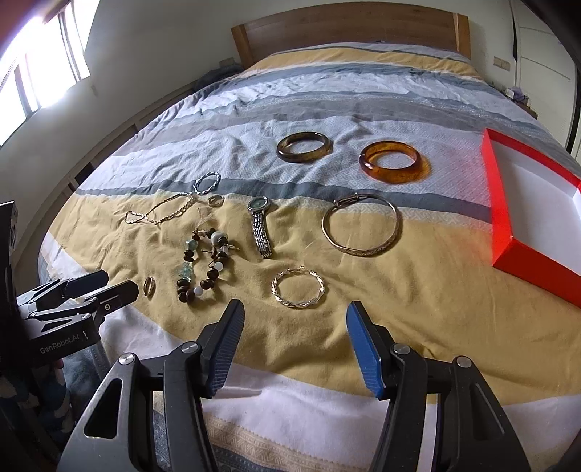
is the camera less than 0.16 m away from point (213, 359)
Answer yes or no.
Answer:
Yes.
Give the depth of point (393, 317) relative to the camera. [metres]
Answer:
0.133
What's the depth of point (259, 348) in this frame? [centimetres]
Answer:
13.8
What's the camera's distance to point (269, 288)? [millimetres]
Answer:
164
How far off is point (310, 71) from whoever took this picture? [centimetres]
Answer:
77.8
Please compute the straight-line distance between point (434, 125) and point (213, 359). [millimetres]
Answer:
403
